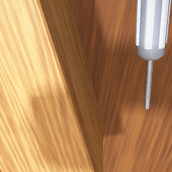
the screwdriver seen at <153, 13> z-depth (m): 0.165
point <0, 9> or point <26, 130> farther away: point <26, 130>
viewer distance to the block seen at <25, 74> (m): 0.126
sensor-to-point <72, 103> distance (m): 0.135
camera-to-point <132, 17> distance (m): 0.187
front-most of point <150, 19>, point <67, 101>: point <67, 101>
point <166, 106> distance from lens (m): 0.225
